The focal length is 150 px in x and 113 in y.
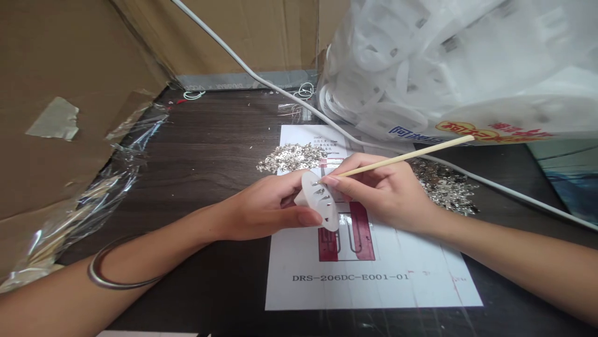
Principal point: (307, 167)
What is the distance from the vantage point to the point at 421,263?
0.16m

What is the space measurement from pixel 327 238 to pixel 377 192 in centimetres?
9.6

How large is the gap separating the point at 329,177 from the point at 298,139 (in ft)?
0.40

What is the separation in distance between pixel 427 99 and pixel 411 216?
12.9 centimetres

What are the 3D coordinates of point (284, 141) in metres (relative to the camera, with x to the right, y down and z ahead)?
(-0.036, -0.055, 0.231)

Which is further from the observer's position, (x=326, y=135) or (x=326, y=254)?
(x=326, y=135)

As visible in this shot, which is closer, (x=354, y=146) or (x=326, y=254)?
(x=326, y=254)

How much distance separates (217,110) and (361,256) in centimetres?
35.8

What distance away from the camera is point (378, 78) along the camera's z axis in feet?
0.44

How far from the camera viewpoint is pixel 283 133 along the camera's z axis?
0.24 m

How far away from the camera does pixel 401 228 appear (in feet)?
0.42

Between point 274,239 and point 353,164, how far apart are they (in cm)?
14.2

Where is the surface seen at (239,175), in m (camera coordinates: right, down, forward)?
(-0.094, 0.015, 0.204)

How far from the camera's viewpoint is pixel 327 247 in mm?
164

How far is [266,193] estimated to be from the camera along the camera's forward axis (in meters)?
0.13

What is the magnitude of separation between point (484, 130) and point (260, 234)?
225 mm

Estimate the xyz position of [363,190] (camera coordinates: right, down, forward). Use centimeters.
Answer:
(4.9, 2.6, 12.9)

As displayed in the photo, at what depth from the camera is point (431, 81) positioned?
110 mm

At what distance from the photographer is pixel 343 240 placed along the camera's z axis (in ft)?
0.55

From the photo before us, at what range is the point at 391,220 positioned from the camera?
0.12 meters
